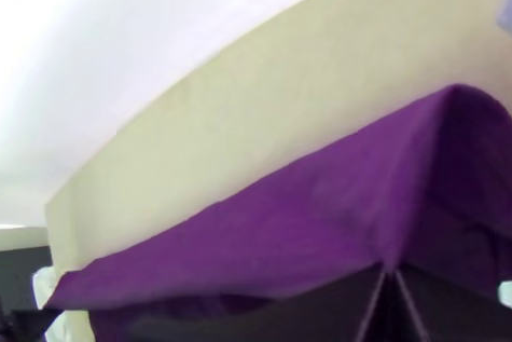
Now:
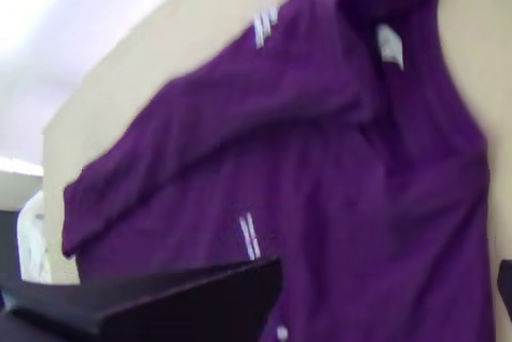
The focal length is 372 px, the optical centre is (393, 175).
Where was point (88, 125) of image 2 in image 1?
[90, 235]
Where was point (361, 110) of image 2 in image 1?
out of view
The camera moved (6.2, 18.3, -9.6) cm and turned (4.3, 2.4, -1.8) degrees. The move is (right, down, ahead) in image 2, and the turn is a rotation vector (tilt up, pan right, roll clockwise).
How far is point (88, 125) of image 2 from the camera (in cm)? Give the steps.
In image 1: (90, 235)
Lens distortion: too large to triangulate
Estimated depth ~ 46.0 cm
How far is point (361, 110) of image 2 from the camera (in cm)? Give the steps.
In image 1: out of view, so can't triangulate
Estimated depth ~ 26.4 cm
